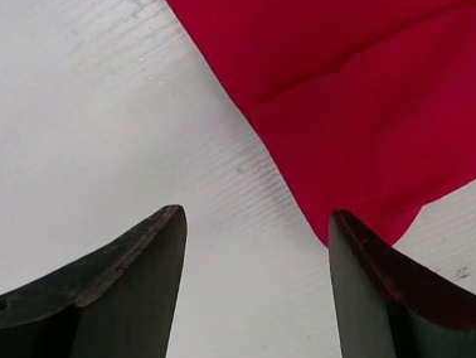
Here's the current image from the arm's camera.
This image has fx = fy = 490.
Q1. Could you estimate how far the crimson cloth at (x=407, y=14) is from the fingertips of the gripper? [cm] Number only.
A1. 10.3

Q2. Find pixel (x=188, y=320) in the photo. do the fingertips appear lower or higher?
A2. higher

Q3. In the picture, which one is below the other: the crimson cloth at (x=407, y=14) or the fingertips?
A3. the fingertips

